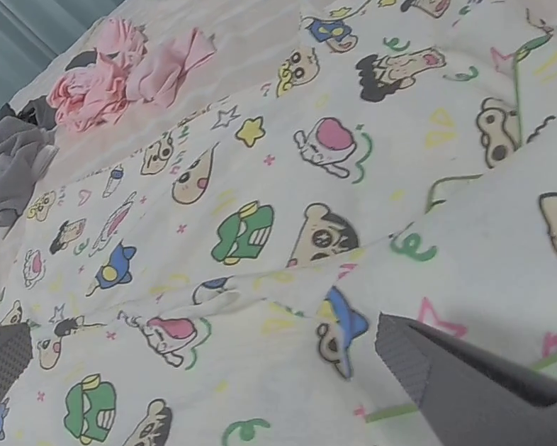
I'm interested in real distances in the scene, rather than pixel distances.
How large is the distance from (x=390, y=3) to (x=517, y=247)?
0.233 meters

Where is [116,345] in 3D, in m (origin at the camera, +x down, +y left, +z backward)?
(0.085, 0.102, -0.227)

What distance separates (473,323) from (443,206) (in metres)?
0.050

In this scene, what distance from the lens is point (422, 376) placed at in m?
0.086

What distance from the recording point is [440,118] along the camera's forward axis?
203 millimetres

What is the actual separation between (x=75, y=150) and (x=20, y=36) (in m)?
1.376

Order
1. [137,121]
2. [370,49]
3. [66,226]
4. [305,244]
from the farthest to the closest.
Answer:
1. [137,121]
2. [66,226]
3. [370,49]
4. [305,244]

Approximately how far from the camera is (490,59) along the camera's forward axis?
18.5 centimetres

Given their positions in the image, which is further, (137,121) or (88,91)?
(88,91)

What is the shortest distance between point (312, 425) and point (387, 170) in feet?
0.444

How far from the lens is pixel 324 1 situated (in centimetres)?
33.7

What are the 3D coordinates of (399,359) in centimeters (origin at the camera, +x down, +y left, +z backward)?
(3.6, -3.2, -9.7)

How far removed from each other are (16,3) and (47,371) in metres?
1.688

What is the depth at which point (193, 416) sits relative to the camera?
172 mm

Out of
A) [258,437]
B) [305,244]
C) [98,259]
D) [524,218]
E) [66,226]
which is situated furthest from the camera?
[66,226]

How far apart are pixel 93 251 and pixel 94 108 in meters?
0.252

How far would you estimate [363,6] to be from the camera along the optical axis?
0.291m

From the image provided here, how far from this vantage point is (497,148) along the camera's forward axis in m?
0.174

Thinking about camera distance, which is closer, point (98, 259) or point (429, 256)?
point (429, 256)

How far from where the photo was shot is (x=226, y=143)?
28.3 centimetres

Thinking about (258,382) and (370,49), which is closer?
(258,382)

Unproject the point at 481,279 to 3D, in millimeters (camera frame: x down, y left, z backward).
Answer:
(22, -74, -132)

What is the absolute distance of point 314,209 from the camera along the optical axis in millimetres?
218
